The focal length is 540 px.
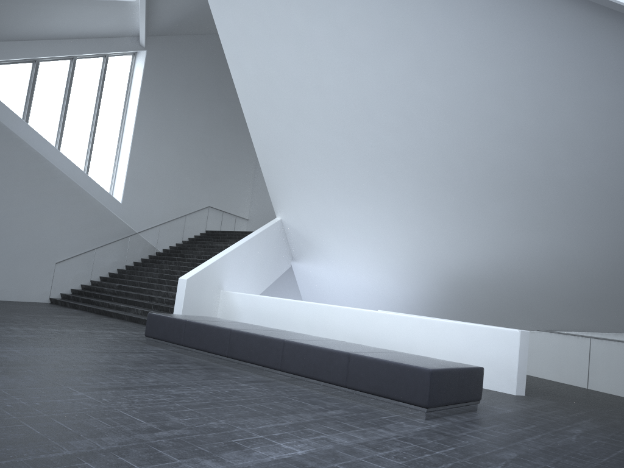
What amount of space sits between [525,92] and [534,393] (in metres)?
5.28

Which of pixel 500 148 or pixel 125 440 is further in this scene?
pixel 500 148

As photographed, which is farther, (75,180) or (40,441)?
(75,180)

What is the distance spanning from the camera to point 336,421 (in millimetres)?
5441

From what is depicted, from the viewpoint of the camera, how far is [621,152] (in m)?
8.47

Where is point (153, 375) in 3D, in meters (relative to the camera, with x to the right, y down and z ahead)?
(-1.98, 1.77, 6.74)

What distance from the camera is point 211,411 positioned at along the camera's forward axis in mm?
5242

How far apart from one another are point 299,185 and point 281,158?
990 mm

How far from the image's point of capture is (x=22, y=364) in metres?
6.43

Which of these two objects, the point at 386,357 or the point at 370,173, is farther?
the point at 370,173

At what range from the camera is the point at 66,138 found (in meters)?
18.0

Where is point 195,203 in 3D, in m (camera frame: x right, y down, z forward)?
(-5.06, -1.31, 23.45)

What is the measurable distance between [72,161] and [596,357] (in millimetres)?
16535

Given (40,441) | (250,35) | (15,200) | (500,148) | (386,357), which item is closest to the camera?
(40,441)

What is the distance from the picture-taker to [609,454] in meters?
5.51

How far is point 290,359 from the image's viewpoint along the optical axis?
24.5ft

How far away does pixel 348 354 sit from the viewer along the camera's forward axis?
685 cm

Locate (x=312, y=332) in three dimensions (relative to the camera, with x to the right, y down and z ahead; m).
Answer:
(0.02, 2.22, 12.17)

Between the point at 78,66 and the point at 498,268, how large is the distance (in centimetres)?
1499

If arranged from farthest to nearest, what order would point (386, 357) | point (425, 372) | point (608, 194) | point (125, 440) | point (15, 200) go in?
1. point (15, 200)
2. point (608, 194)
3. point (386, 357)
4. point (425, 372)
5. point (125, 440)

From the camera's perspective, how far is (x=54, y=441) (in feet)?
12.3

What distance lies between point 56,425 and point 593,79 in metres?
8.16

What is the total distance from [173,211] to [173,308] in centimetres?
899
